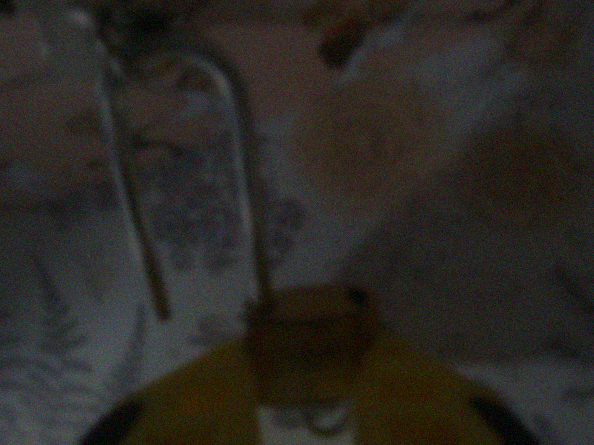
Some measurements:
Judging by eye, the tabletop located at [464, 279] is 4 inches from the camera.
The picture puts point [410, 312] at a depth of 4 inches.
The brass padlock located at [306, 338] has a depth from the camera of 3 inches.
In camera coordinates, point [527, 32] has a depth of 4 inches.
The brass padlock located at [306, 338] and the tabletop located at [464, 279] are 2 inches apart.
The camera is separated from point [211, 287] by 4 inches.
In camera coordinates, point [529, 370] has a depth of 4 inches.
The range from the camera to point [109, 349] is 4 inches.
